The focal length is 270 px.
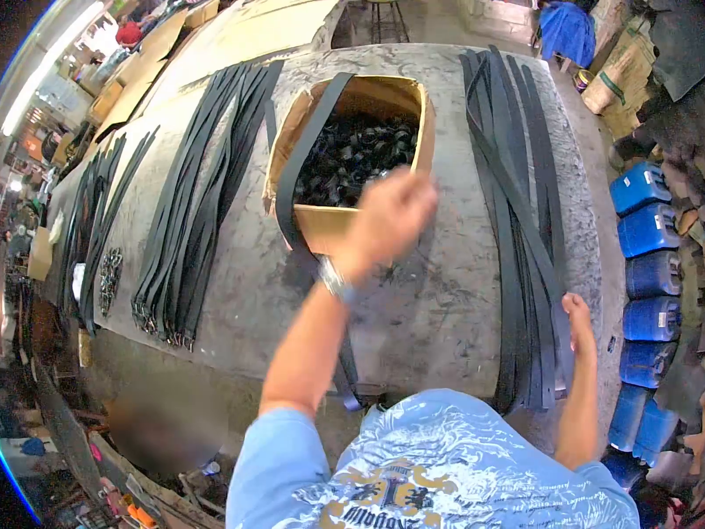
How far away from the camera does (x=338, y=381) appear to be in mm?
577

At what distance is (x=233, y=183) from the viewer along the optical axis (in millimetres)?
766

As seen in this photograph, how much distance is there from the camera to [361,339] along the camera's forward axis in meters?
0.594

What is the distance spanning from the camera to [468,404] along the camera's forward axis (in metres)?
0.374

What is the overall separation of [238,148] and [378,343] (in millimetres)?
747

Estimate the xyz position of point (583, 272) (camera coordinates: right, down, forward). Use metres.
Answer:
(0.582, 0.012, 0.499)

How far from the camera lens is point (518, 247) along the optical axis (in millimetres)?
547

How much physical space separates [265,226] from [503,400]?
2.485ft

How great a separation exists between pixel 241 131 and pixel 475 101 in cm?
76.5

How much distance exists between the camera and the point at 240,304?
27.52 inches

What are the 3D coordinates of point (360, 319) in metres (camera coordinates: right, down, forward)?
(0.016, 0.123, 0.604)

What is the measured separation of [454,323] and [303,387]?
381 millimetres

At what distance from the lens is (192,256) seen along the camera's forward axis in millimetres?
724

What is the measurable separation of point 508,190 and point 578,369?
0.458 metres

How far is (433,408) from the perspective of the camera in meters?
0.373

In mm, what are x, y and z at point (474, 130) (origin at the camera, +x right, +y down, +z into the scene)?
(334, -384, 637)

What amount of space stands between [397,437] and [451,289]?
0.370 m

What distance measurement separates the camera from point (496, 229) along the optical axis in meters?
0.578
